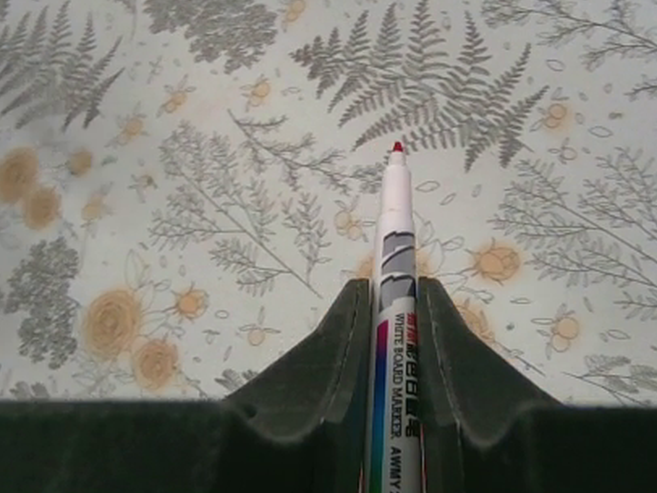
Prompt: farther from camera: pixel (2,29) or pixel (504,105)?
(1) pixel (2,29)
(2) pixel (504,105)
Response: (1) pixel (2,29)

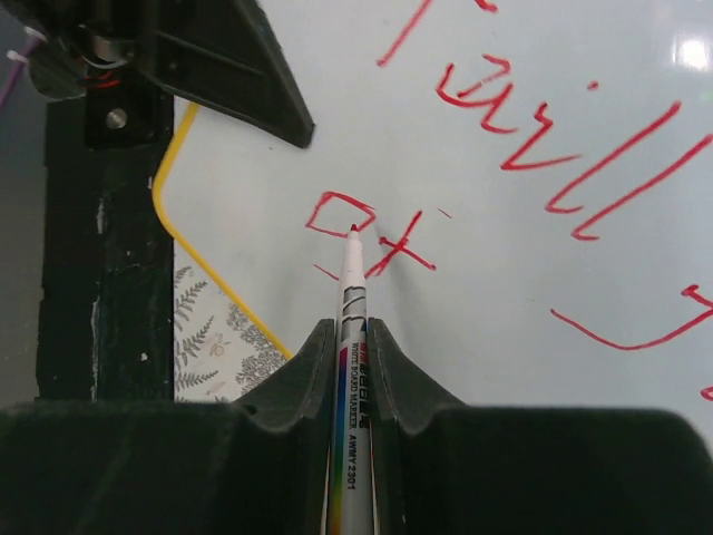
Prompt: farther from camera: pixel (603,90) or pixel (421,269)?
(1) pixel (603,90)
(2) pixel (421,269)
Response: (2) pixel (421,269)

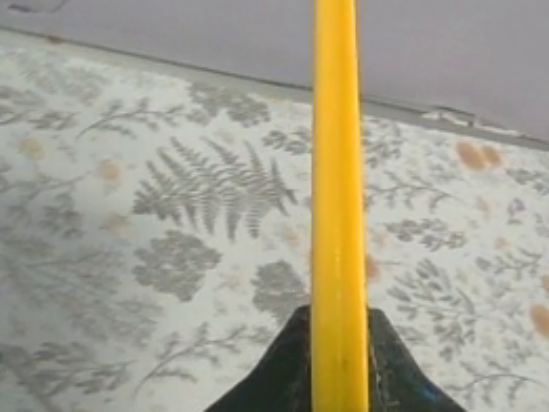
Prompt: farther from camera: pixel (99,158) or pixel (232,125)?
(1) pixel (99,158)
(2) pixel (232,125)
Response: (2) pixel (232,125)

